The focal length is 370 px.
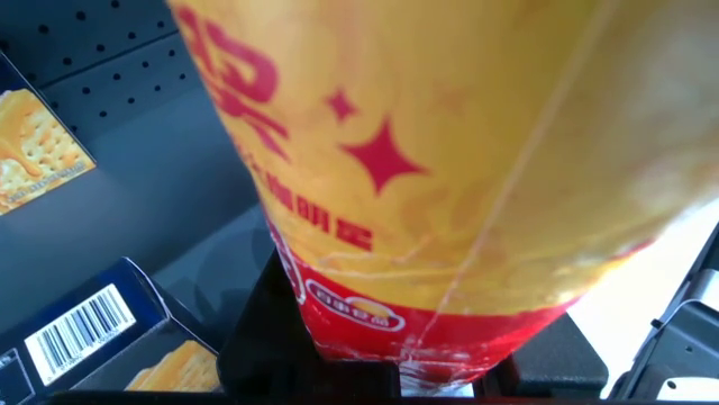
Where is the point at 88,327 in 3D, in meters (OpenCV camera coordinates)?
(-0.106, 0.047, 0.142)

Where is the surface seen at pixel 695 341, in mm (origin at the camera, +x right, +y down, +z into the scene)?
(411, 165, 445)

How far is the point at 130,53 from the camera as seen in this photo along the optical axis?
1.134 feet

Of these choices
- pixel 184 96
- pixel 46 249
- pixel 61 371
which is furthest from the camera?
pixel 184 96

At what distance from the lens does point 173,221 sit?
32.5 centimetres

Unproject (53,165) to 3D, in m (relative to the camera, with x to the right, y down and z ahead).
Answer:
(-0.265, -0.035, 0.314)

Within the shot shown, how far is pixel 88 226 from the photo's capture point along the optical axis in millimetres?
308

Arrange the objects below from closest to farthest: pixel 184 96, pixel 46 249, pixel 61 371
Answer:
pixel 61 371
pixel 46 249
pixel 184 96

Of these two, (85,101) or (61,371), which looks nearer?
(61,371)

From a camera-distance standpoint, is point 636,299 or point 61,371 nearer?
point 61,371

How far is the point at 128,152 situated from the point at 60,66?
86 mm

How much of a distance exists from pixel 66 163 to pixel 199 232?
132 mm

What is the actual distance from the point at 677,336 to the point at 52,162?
70.0 cm

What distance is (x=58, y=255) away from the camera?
11.47 inches

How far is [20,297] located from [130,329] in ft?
0.69

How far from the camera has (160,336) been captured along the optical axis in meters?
0.15

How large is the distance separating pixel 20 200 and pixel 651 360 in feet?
2.20

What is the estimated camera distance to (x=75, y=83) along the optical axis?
12.75 inches

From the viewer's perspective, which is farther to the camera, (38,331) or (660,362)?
(660,362)

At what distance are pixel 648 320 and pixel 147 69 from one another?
0.66 m

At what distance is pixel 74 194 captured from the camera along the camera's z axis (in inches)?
12.70

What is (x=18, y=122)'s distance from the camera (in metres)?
0.28

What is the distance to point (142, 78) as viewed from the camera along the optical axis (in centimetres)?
36.7
